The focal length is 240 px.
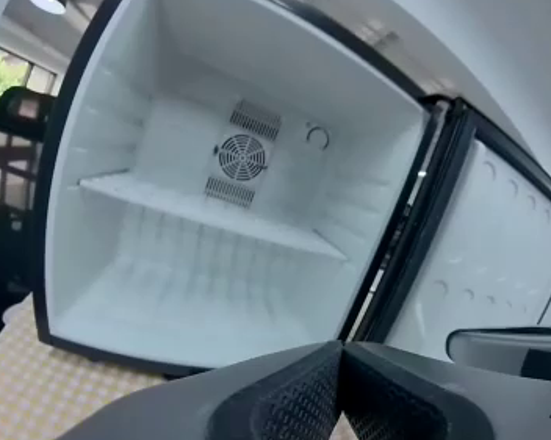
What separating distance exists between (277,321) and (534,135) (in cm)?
252.7

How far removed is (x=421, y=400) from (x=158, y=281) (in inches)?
17.73

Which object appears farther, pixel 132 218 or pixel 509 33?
pixel 509 33

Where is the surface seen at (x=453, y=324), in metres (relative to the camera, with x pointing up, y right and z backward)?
(-0.160, 0.257, -0.269)

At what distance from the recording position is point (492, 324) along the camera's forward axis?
26.8cm

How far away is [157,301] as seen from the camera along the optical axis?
1.195 ft

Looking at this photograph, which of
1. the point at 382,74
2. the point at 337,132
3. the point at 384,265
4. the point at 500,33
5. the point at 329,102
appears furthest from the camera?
the point at 500,33

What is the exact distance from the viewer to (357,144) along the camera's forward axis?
394 mm

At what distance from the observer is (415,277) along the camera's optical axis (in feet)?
0.827

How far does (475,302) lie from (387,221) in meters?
0.198

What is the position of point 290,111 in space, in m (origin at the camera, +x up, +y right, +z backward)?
(0.203, 0.022, -0.426)

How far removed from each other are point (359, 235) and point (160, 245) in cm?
35.3

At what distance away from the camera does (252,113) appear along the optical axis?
41.5 centimetres

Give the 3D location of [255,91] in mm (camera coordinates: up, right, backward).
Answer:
(229, -42, -406)

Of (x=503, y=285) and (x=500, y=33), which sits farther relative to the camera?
(x=500, y=33)

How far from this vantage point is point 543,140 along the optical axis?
1.268 metres

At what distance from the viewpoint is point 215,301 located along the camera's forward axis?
16.54 inches

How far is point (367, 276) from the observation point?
0.298 m

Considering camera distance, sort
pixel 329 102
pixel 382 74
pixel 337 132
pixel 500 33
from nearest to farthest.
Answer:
pixel 382 74 < pixel 329 102 < pixel 337 132 < pixel 500 33

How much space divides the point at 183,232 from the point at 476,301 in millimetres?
512

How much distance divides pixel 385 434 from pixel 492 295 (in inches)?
14.16

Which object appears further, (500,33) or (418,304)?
(500,33)

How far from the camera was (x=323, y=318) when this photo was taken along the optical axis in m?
0.350
